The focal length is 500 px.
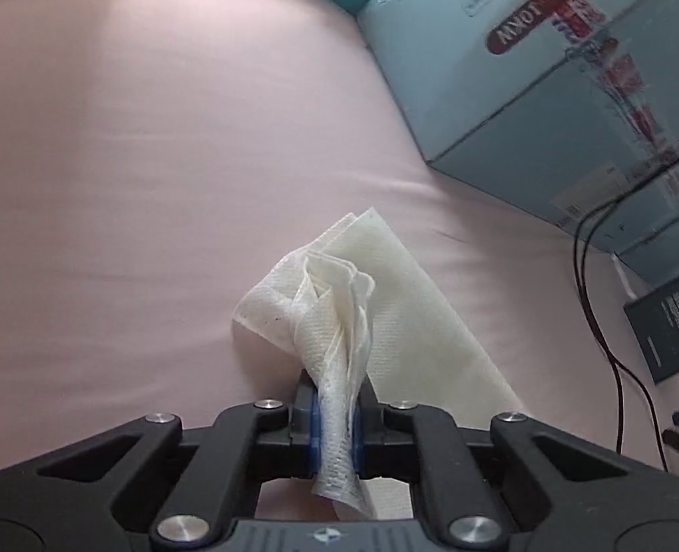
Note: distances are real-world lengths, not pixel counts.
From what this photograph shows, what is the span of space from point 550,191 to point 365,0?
233 mm

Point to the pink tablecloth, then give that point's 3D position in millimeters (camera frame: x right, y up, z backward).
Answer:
(93, 163), at (-81, 37, -147)

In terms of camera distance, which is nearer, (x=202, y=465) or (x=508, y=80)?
(x=202, y=465)

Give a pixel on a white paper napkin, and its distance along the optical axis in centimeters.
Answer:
(393, 297), 18.1 centimeters

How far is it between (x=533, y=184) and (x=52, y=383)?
38.3 centimetres

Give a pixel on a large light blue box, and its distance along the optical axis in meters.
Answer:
(558, 51), 0.258 meters

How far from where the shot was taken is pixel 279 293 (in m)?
0.154

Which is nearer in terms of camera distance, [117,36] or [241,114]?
[117,36]

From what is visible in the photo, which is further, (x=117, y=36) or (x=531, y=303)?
(x=531, y=303)

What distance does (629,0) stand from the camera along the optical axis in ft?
0.733

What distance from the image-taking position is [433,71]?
0.322 metres

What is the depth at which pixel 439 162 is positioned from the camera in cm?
32.5

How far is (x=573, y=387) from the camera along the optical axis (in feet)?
1.076

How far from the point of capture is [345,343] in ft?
0.477

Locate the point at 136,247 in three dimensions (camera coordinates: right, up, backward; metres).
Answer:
(-0.063, 0.009, -0.145)

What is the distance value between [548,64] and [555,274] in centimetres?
20.7

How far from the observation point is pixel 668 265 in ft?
2.528

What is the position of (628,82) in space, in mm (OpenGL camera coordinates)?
(205, 135, -291)

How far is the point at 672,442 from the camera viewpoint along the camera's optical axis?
45.4cm
